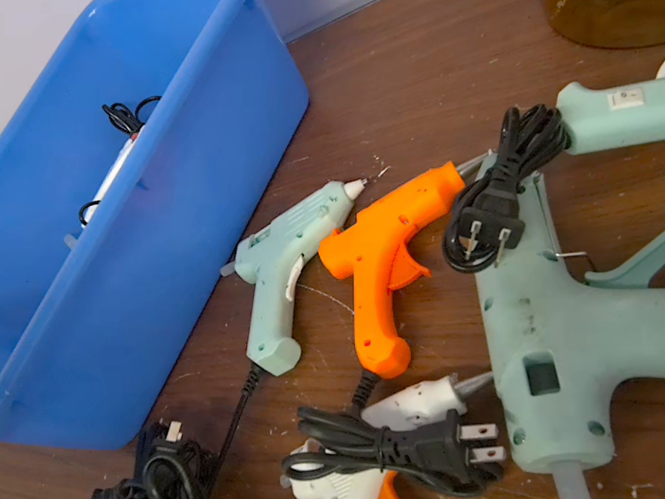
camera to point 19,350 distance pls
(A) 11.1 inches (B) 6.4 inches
A
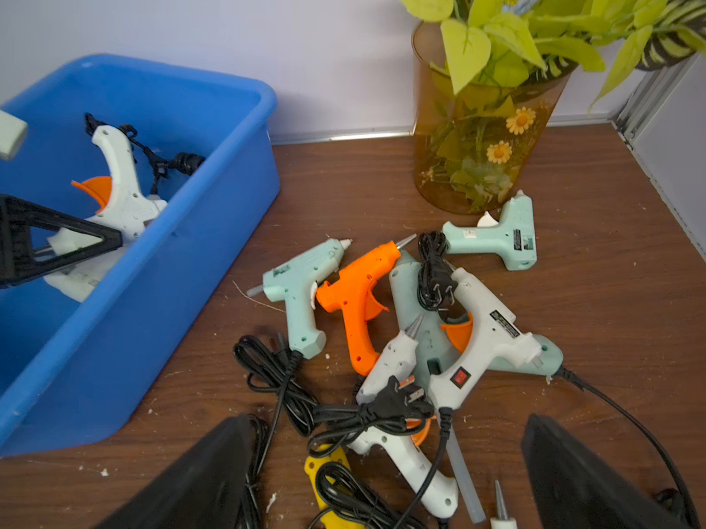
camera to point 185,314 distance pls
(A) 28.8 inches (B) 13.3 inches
B
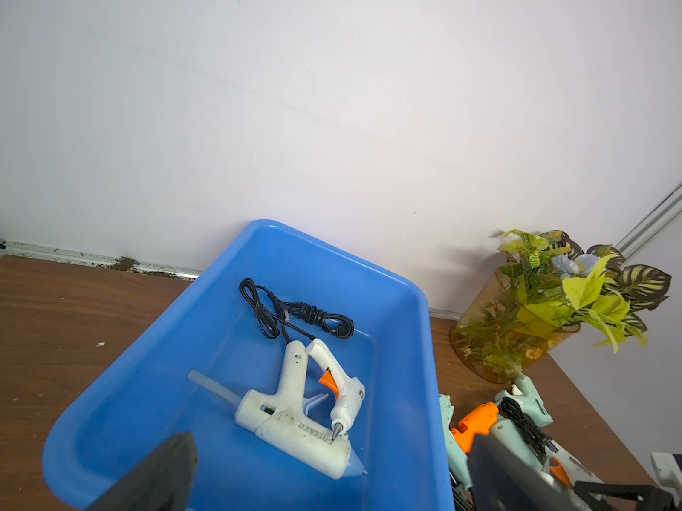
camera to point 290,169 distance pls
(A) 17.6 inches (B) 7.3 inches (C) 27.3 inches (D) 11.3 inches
A
